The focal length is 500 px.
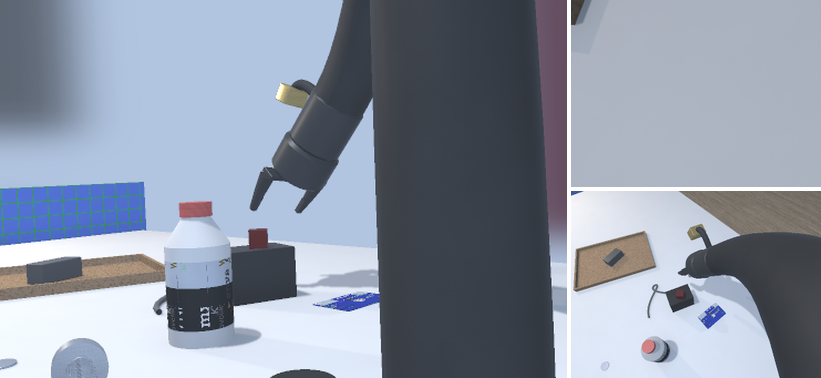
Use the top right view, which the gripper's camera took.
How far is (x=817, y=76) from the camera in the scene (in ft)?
0.867

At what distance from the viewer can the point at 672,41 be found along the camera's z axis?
0.283 m

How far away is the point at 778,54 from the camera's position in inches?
10.71

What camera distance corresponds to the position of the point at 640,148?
0.842 feet

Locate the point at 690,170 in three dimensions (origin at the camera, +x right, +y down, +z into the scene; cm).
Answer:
(-0.3, 3.8, 24.9)

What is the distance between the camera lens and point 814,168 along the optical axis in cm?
24.3

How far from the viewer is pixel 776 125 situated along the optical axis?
255mm

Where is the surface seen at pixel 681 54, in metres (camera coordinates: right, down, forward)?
(-0.008, -0.021, 0.278)

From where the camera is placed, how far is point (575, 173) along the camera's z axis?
0.254 metres

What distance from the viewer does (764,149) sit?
25.0 cm

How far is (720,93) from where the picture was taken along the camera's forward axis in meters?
0.266
